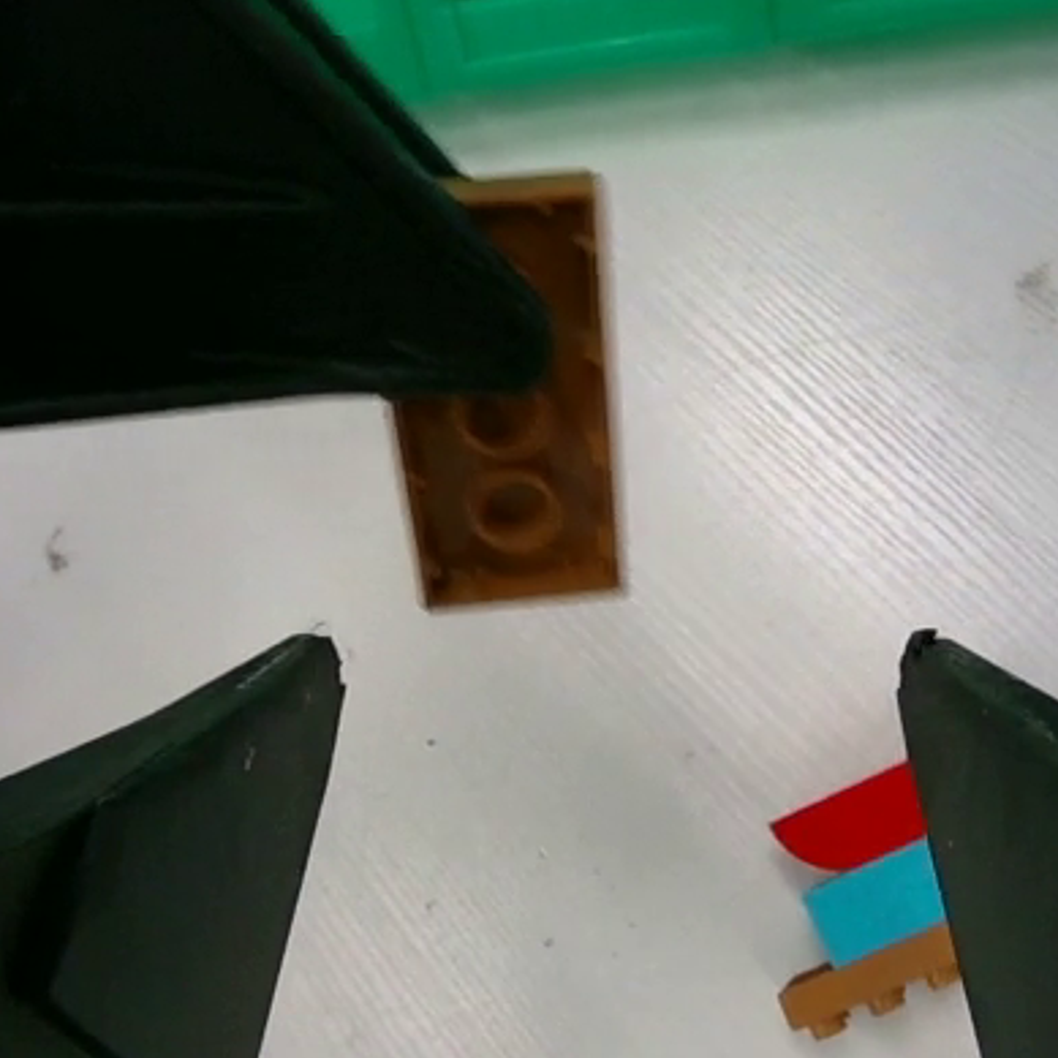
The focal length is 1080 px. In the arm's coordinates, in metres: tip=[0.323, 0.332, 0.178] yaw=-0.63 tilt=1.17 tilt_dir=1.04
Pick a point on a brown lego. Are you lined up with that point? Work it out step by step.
Brown lego: at (509, 499)
Where the gripper would land if lowered vertically: (767, 755)
Offset right in the picture ≈ -0.015 m
Offset up in the picture ≈ 0.024 m
Picture right, in the arm's axes = (cos(yaw), sin(yaw)) = (cos(-0.63), sin(-0.63)) = (0.808, -0.589)
Picture up, in the arm's axes = (-sin(yaw), cos(yaw)) = (0.589, 0.808)
Move = offset right × picture right + offset up × picture up = -0.015 × (0.808, -0.589) + 0.024 × (0.589, 0.808) = (0.002, 0.028) m
New position = tip + move = (0.323, 0.332) + (0.002, 0.028) = (0.325, 0.360) m
Length of the move = √(0.002² + 0.028²) = 0.028 m
Lined up (within 0.02 m)? 0.028 ≥ 0.02, so no
